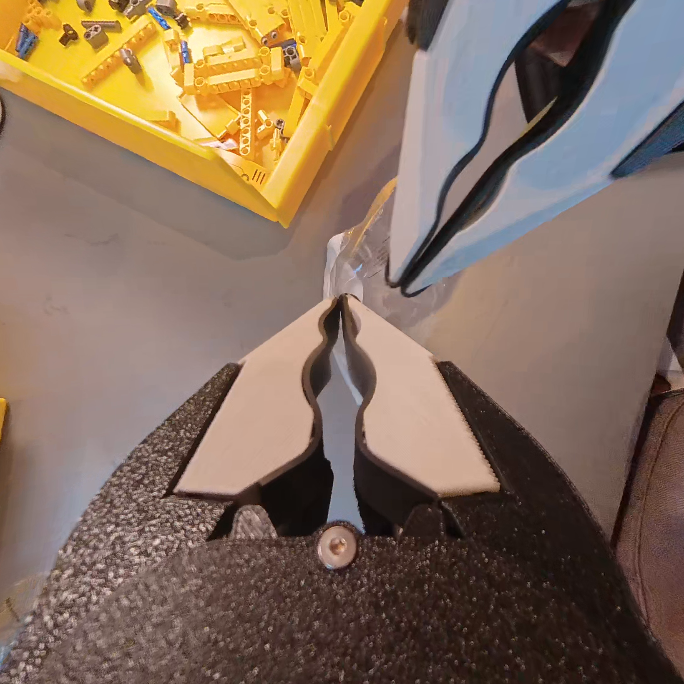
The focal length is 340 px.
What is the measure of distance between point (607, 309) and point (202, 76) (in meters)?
0.339

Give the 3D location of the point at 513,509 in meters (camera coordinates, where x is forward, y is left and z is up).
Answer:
(0.062, -0.031, -0.031)

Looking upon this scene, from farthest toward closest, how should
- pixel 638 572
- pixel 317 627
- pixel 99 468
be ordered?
pixel 99 468 → pixel 638 572 → pixel 317 627

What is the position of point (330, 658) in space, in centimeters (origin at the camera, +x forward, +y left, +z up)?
(4.2, 0.1, -3.9)

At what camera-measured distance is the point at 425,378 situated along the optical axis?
9.2 cm

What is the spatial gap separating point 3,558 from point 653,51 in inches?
16.53

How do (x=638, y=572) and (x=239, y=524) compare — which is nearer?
(x=239, y=524)

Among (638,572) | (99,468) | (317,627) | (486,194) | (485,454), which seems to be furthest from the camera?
(99,468)

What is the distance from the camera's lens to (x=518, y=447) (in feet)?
0.239

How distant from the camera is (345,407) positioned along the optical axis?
9.48 inches

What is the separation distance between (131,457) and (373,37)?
0.844 ft

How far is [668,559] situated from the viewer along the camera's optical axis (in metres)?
0.196

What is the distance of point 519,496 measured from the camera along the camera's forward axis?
0.063 meters

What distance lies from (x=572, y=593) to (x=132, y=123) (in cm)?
21.3

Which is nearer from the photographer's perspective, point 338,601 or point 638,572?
point 338,601

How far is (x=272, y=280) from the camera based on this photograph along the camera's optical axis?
249mm

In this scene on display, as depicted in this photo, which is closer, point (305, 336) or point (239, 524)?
point (239, 524)

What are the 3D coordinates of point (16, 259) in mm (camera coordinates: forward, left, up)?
(261, 249, 64)

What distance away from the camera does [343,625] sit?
4.5cm

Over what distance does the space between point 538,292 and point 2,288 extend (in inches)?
15.76

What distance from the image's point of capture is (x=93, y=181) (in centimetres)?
26.1

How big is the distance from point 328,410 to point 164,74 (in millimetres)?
285

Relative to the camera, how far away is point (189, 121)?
0.833 ft
